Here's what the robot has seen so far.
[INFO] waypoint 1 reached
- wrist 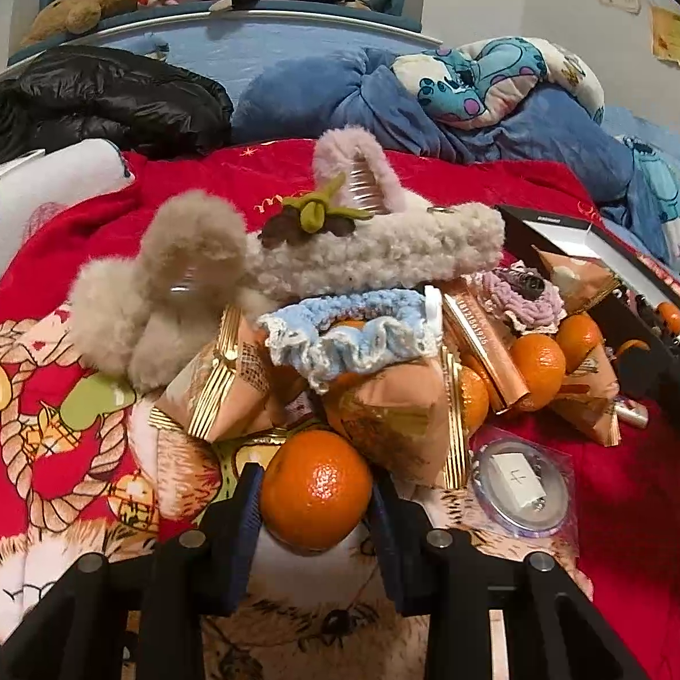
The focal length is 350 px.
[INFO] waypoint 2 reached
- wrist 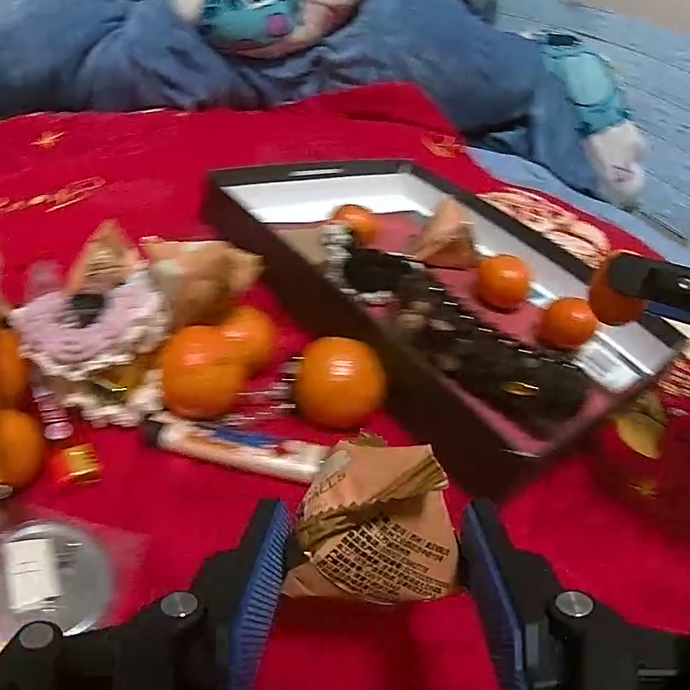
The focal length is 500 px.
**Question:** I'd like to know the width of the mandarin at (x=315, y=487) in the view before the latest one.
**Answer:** 0.033 m

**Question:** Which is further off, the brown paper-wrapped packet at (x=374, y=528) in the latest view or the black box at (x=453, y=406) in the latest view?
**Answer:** That would be the black box.

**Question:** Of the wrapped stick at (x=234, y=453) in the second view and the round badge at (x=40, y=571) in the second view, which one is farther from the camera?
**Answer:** Looks like the wrapped stick.

